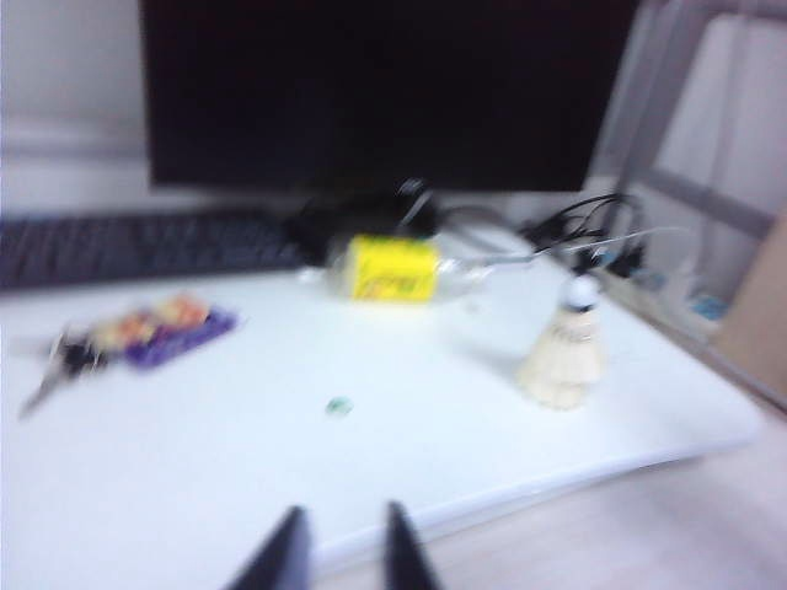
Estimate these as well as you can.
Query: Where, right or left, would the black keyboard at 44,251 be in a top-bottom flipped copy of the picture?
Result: left
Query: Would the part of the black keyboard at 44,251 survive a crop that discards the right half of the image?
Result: yes
